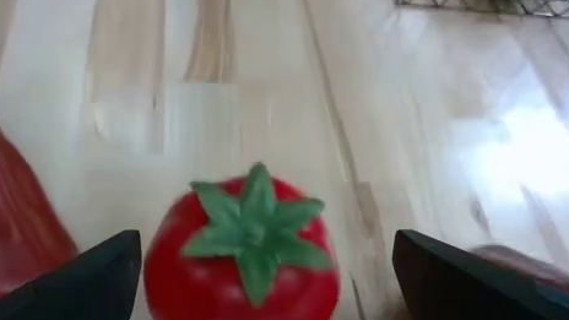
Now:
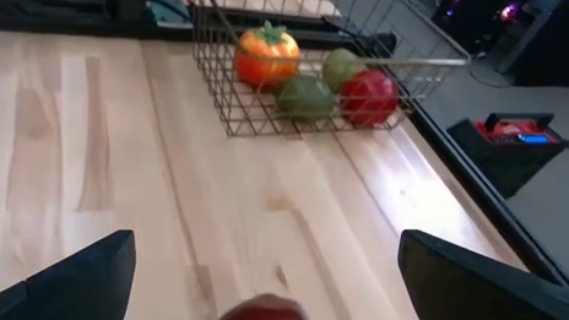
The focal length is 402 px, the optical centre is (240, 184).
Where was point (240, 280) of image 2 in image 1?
[420, 212]
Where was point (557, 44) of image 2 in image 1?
out of view
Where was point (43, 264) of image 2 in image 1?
[134, 146]
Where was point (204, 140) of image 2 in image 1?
[362, 5]
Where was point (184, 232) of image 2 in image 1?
[336, 130]
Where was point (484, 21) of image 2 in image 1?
out of view
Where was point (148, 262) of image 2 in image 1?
[285, 167]
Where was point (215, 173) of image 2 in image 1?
[378, 52]
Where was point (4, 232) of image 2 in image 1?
[83, 95]
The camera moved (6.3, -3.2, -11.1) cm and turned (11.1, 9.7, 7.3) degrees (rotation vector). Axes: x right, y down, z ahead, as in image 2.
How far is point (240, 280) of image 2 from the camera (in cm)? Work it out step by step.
In image 1: (420, 212)
Lens distortion: small
Without the rotation = (420, 212) rotated by (-11.1, -9.7, -7.3) degrees = (354, 270)
Parallax in x = 354 - 240 = 114 px
Pixels from centre = 354 - 240 = 114 px
Depth = (focal length * move right - pixels from centre * move ahead) / parallax = (402 * 6.3 - 114 * (-11.1)) / 114 = (2532.6 - (-1265.4)) / 114 = 3798 / 114 = 33.3 cm
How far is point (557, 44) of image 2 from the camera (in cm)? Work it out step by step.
In image 1: out of view, so can't triangulate
Estimated depth ≈ 278.8 cm
